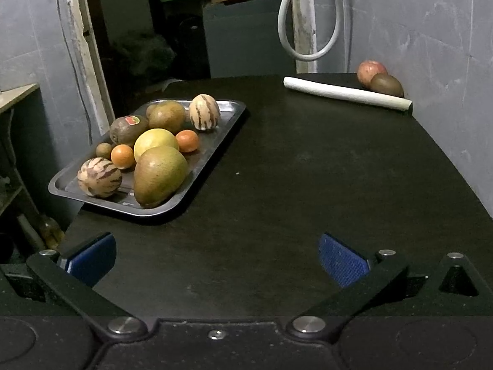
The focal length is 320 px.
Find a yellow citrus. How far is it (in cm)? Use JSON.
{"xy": [156, 141], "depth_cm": 38.0}
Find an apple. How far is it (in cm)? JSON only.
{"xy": [371, 71], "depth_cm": 54.3}
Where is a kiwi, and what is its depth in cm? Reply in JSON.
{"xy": [387, 85], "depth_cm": 48.8}
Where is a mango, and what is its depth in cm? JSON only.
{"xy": [160, 175], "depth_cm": 32.9}
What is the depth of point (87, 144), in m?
1.165
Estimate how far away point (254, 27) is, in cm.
124.0
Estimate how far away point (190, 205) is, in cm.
34.6
